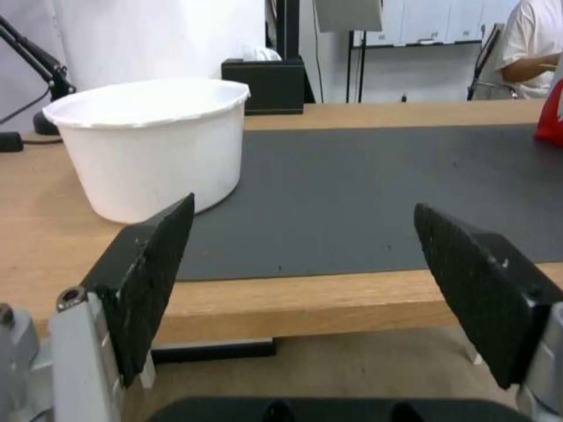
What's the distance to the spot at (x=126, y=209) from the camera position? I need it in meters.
0.299 meters
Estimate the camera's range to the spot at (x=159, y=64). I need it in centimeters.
78.1 centimeters
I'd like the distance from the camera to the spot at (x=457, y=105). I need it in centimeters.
79.1 centimeters
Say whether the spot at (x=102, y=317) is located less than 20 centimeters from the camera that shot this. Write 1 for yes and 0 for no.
1
